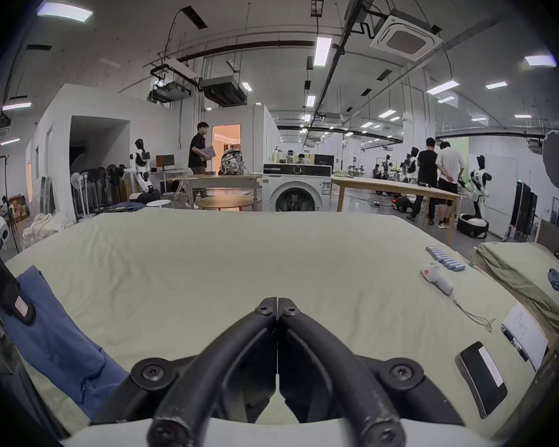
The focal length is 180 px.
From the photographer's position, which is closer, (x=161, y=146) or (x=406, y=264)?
(x=406, y=264)

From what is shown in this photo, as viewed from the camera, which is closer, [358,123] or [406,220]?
[406,220]

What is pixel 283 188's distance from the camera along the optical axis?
1497mm

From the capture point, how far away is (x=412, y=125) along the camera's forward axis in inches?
176.30

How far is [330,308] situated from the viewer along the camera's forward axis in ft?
1.090

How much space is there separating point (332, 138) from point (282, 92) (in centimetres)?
332.4

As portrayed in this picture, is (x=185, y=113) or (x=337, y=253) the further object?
(x=185, y=113)

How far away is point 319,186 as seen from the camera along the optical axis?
1.464m

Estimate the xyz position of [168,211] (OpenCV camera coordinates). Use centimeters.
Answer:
(-69.4, -7.2, 98.5)

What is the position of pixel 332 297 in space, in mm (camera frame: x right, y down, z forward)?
(117, 163, 364)

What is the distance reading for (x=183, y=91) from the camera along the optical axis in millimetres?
4152

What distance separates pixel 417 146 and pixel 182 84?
26.805 ft

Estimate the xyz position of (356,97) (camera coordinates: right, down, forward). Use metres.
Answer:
(3.796, -6.118, 6.834)

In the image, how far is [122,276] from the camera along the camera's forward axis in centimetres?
35.4

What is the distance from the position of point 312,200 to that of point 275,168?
0.426 meters

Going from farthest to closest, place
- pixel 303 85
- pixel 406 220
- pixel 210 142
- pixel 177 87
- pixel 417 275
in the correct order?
pixel 303 85 > pixel 210 142 > pixel 177 87 > pixel 406 220 > pixel 417 275

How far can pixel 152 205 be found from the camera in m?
1.692

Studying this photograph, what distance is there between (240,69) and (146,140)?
461.8 centimetres

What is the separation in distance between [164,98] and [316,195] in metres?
6.233

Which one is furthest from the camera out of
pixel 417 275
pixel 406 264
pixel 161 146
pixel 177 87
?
pixel 161 146

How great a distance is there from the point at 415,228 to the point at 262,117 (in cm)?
627.1

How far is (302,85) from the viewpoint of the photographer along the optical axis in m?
6.756

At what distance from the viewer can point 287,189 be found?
4.942ft
